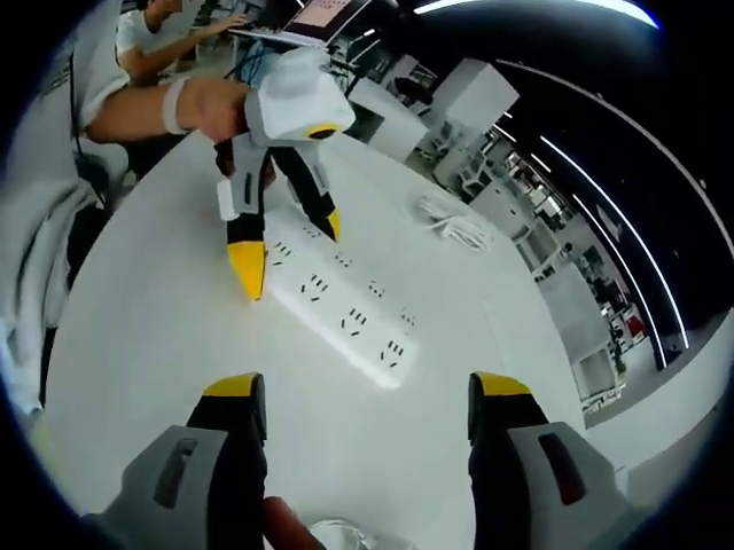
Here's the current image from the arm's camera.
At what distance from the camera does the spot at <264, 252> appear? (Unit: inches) ~7.1 in.
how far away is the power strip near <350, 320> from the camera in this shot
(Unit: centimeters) ~20.7 cm.
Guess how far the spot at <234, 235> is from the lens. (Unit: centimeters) ~16.6 cm.
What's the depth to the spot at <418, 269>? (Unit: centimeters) ~36.7 cm.
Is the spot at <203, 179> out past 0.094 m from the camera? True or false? True.
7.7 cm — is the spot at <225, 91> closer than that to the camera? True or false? False.
